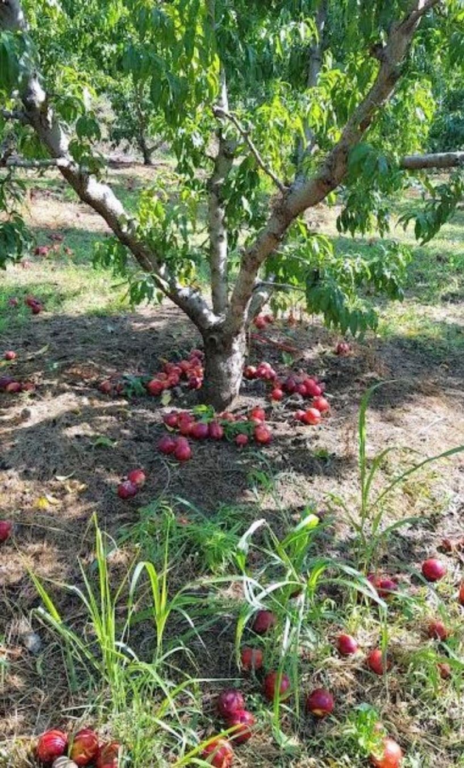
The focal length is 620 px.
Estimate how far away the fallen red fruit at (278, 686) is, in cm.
204.9
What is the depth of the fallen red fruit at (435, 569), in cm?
254.3
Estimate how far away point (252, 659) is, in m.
2.148
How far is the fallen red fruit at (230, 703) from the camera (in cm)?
197.3
